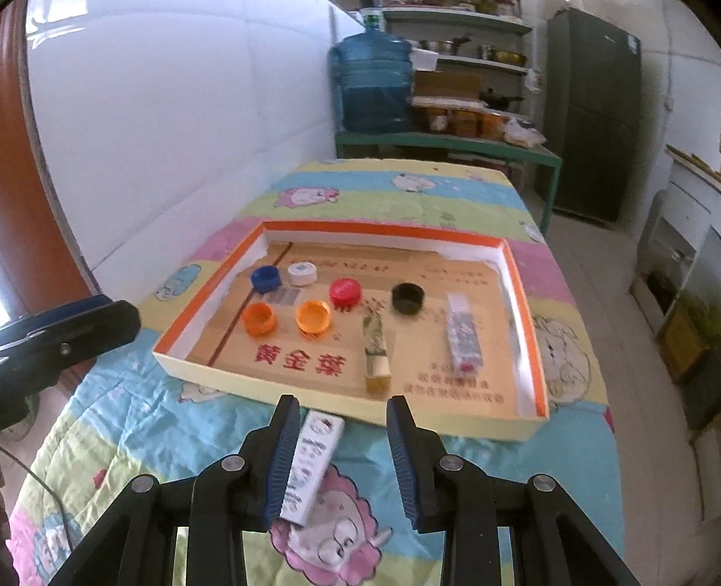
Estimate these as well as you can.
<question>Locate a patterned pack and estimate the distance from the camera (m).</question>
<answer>(463, 339), 0.227 metres</answer>
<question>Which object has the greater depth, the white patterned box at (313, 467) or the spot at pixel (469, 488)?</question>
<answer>The white patterned box at (313, 467).</answer>
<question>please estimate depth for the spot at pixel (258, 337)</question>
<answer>0.262 metres.</answer>
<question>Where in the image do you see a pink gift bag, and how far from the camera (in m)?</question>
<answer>This image doesn't seem to have a pink gift bag in it.</answer>
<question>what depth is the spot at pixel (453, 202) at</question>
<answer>0.491 metres.</answer>
